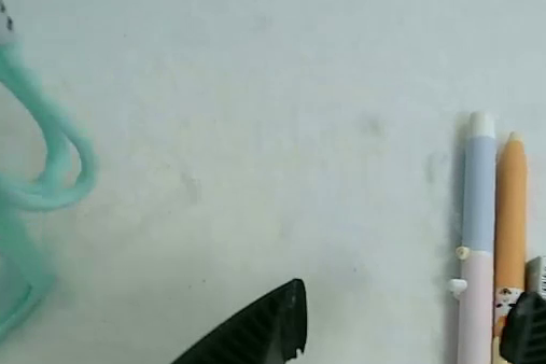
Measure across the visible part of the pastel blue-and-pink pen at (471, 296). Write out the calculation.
Physical size ≈ 1.4 cm
Edges: (455, 296), (492, 297)
Size in pixels = √((492 − 455)² + (297 − 296)²) = 37 px
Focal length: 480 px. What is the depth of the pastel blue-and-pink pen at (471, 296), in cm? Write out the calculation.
Distance from the camera = focal length × physical size / size in pixels = 480 × 1.4 / 37 = 18.2 cm
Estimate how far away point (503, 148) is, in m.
0.219
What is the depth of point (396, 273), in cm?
20.0
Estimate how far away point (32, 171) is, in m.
0.208
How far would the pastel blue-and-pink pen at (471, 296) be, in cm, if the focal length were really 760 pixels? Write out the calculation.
Distance from the camera = focal length × physical size / size in pixels = 760 × 1.4 / 37 = 28.8 cm
